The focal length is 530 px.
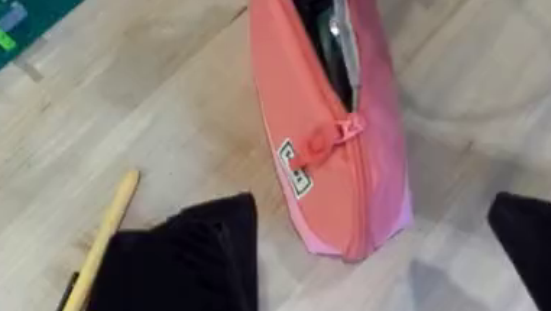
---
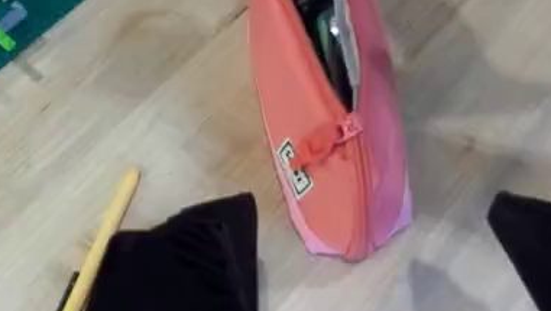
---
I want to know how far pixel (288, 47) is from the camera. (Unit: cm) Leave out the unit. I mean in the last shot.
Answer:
32.7
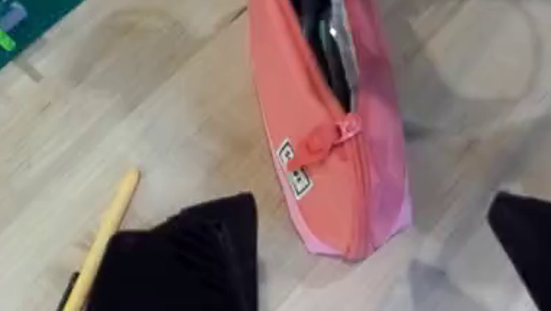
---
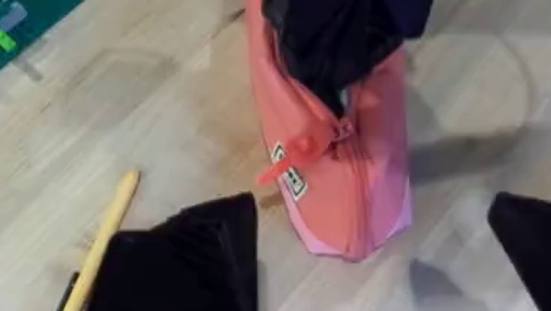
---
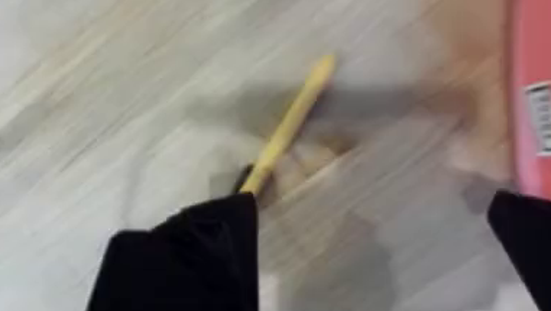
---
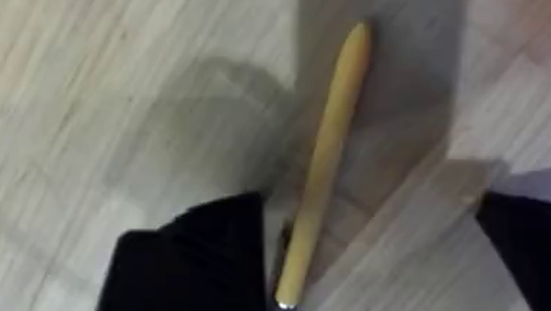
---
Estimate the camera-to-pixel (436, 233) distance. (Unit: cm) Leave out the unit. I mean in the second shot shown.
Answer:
36.9
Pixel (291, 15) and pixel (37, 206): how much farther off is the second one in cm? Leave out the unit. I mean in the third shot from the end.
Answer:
10.0
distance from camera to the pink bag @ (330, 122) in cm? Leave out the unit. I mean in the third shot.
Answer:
29.6
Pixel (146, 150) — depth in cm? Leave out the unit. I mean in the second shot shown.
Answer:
39.3
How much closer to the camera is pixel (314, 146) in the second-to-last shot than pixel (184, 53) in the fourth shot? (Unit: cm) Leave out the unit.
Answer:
11.2
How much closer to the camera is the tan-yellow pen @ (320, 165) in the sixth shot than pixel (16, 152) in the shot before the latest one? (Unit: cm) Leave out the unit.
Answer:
13.3
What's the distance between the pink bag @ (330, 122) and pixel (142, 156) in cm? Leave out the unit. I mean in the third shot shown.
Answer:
16.2
